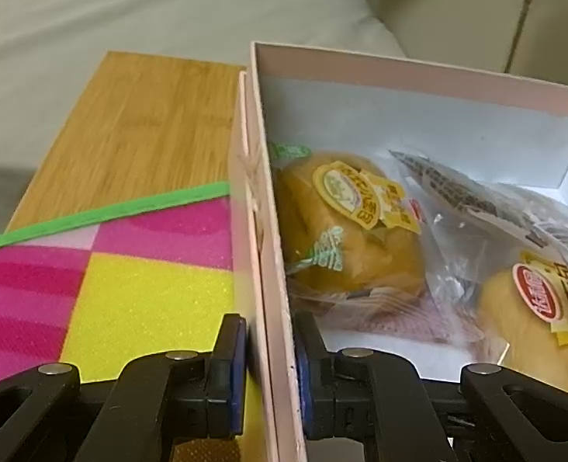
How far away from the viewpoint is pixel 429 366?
0.19 meters

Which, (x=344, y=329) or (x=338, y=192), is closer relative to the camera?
(x=344, y=329)

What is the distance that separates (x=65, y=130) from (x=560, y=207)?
0.27m

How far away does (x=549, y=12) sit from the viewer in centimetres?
38.0

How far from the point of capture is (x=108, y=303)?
208 millimetres

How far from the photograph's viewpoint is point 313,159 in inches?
9.41

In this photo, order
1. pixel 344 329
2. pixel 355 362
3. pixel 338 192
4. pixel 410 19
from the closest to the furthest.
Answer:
pixel 355 362 < pixel 344 329 < pixel 338 192 < pixel 410 19

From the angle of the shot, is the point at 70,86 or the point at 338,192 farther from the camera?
the point at 70,86

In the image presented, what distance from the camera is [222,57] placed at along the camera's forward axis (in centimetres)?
55.5

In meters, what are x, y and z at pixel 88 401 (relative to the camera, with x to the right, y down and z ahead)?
(-0.031, 0.028, 0.087)

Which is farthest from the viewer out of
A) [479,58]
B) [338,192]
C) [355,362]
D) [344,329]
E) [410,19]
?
[410,19]

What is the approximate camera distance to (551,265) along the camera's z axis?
214 mm

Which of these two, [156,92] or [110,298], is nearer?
[110,298]

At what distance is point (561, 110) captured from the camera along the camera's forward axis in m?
0.27

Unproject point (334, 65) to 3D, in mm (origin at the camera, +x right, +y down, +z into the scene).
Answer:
(23, -74, 252)

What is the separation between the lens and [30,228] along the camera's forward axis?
235mm

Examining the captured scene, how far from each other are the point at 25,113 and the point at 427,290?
15.23 inches

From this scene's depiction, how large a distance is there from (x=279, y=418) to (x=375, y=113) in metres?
0.19

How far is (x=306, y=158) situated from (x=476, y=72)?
0.311 ft

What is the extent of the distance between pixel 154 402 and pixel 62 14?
23.45 inches

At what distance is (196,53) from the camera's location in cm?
55.3

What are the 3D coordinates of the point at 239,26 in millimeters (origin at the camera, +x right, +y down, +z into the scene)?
(-49, -226, 617)

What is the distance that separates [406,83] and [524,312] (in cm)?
12.3
